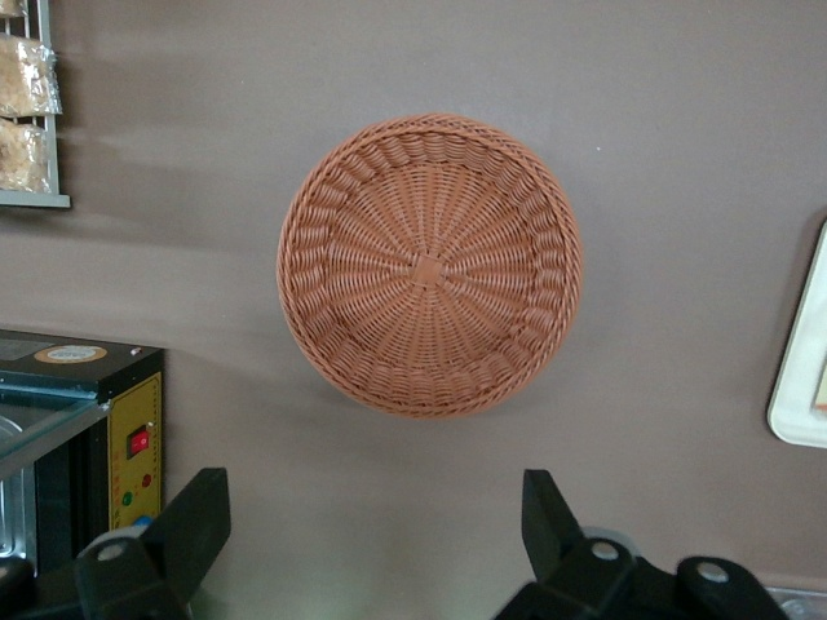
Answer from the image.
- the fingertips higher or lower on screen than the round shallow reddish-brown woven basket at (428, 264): lower
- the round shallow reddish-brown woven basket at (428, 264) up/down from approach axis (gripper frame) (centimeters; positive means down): -5
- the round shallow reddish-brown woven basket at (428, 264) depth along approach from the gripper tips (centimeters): 36
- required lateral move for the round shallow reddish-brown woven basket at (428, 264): right
